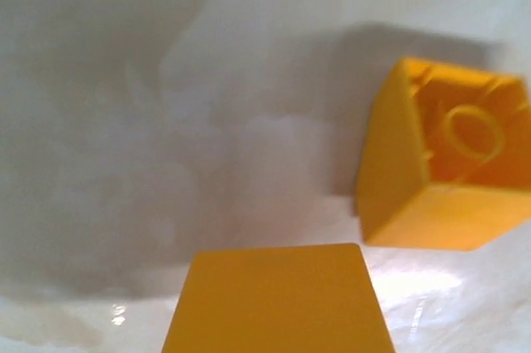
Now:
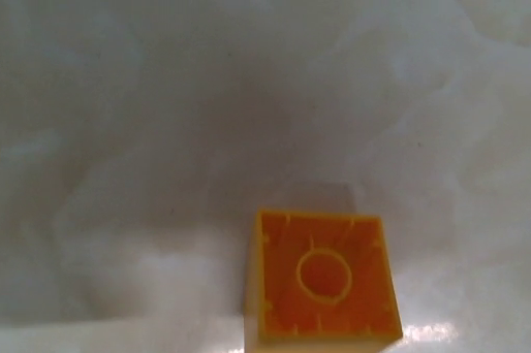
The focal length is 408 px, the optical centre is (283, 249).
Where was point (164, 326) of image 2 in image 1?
[268, 203]
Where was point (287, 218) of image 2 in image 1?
[431, 69]
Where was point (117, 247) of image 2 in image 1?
[228, 102]
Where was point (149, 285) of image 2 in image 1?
[258, 152]
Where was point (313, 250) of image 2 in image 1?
[457, 107]
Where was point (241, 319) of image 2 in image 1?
[349, 199]
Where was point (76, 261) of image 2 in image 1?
[182, 118]
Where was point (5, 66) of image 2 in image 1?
out of view
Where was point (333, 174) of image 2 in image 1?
[470, 29]
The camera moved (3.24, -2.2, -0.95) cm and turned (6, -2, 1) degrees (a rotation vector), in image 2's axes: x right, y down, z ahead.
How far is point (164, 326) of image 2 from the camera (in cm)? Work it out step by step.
Match in image 1: (268, 203)
Lens distortion: small
Corrected for the turn = (268, 203) rotated by (-6, 2, -1) degrees = (282, 246)
Shift in x = 282 − 164 = 118 px
Pixels from centre = 282 − 283 = -1 px
Depth = (focal length × move right − pixels from centre × move ahead) / shift = (408 × 3.24 − (-1) × (-0.95)) / 118 = (1321.92 − 0.95) / 118 = 1320.97 / 118 = 11.2 cm
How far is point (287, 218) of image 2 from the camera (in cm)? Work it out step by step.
Match in image 1: (431, 69)
Lens distortion: small
Corrected for the turn = (431, 69) rotated by (-6, 2, -1) degrees = (438, 113)
Shift in x = 438 − 287 = 151 px
Pixels from centre = 438 − 283 = 155 px
Depth = (focal length × move right − pixels from centre × move ahead) / shift = (408 × 3.24 − 155 × (-0.95)) / 151 = (1321.92 − (-147.25)) / 151 = 1469.17 / 151 = 9.7 cm
